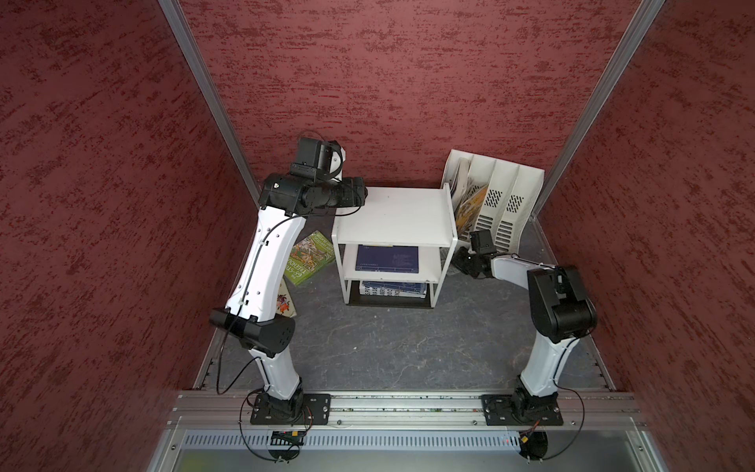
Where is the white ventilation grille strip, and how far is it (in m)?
(260, 440), 0.715 m
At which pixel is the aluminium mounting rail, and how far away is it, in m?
(347, 410), 0.767 m
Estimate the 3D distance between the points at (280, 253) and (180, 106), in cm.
62.4
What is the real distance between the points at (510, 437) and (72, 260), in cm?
101.3
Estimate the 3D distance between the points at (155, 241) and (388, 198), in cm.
58.5
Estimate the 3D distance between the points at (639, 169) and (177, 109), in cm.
125.0
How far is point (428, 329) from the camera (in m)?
0.899
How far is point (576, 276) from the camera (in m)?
0.550
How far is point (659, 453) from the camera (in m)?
0.704
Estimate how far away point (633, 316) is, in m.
0.776
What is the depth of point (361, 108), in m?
0.929
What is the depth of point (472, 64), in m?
0.828
